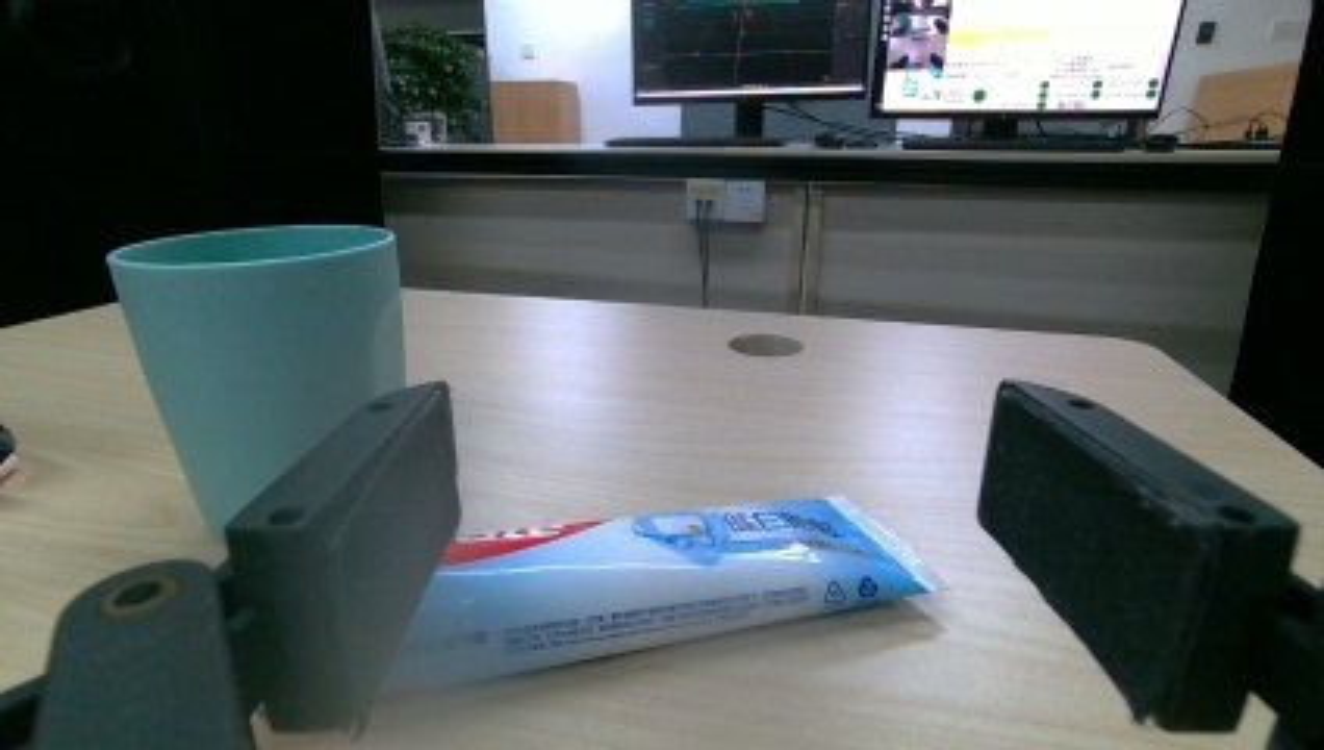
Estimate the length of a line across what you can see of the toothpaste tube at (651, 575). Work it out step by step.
True size ≈ 3.5 cm
Edges: (641, 518), (664, 641)
Apparent size = √((664 − 641)² + (641 − 518)²) = 125 px
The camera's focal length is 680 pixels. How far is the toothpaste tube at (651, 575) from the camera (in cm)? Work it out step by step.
Depth = focal length × true size / apparent size = 680 × 3.5 / 125 = 19.0 cm
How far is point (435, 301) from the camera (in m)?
0.575
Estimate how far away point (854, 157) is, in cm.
107.4
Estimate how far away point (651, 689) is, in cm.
17.6
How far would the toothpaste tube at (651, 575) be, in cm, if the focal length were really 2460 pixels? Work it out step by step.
Depth = focal length × true size / apparent size = 2460 × 3.5 / 125 = 68.9 cm
